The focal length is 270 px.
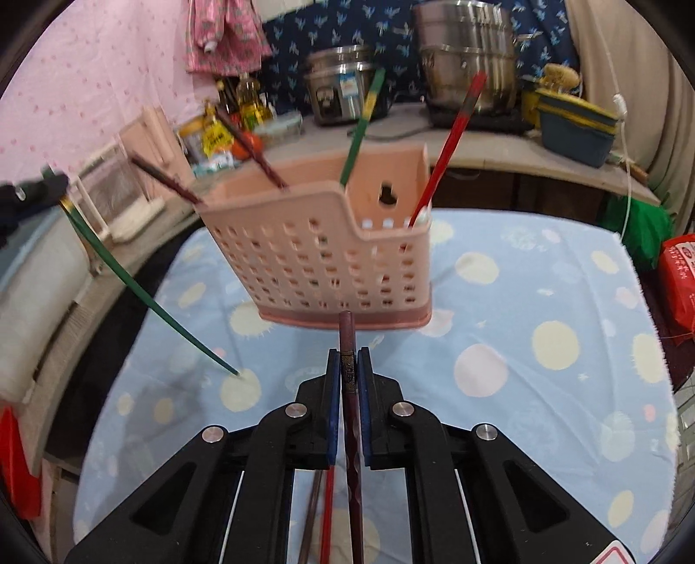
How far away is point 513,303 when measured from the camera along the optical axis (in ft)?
0.76

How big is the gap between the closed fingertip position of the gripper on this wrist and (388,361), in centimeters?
10.1

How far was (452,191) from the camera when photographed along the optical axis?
563mm

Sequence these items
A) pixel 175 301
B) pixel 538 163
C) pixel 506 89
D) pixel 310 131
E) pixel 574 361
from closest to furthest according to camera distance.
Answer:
pixel 574 361 < pixel 175 301 < pixel 538 163 < pixel 506 89 < pixel 310 131

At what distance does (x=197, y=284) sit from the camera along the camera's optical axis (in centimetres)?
36.3

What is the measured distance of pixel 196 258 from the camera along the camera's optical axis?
1.361ft

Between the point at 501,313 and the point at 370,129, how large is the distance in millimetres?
622

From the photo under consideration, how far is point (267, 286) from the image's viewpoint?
0.24 m

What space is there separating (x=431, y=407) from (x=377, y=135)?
2.011 feet

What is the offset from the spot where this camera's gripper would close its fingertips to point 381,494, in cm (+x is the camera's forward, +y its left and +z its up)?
(1.9, -2.1, -10.6)

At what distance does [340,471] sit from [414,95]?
1.13 metres

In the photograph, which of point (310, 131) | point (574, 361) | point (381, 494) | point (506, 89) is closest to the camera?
point (381, 494)

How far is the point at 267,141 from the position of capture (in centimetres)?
66.9

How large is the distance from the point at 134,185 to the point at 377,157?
60.0 centimetres

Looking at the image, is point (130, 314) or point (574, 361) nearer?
point (574, 361)

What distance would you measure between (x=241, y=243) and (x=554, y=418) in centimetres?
29.3

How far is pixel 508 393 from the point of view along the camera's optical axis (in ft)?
0.58

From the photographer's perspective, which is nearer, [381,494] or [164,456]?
[381,494]

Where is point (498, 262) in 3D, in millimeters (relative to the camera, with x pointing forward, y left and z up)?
(270, -168, 33)

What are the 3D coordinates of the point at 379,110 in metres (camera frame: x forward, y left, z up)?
(0.691, -0.093, 0.557)

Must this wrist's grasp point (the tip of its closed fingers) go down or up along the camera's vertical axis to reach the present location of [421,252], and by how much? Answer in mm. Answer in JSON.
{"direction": "up", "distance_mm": 64}

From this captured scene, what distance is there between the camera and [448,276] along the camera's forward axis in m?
0.27

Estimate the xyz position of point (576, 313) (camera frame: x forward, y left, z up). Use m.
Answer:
(0.201, -0.231, -0.022)

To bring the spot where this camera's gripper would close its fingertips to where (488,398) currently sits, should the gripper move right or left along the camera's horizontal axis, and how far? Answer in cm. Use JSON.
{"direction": "right", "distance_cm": 10.7}

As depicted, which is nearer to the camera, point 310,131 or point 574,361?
point 574,361

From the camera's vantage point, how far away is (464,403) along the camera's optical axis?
18.2 cm

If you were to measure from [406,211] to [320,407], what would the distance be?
18.2cm
